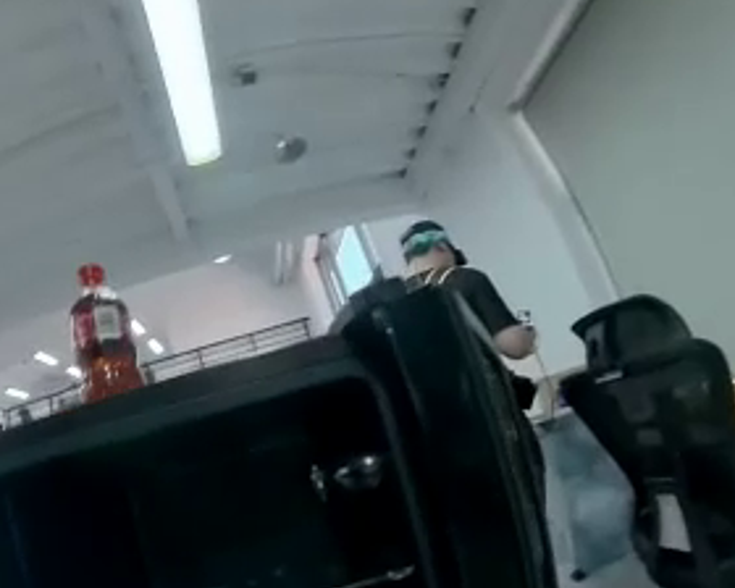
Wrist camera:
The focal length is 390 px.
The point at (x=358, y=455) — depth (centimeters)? 29.2 cm
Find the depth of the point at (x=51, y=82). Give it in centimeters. 148.9 cm
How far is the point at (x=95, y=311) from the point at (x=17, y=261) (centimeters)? 291.8 cm
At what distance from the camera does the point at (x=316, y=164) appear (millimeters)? 2990 mm
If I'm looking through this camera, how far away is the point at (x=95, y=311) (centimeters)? 30.5 cm
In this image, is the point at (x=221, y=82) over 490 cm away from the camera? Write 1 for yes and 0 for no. 0
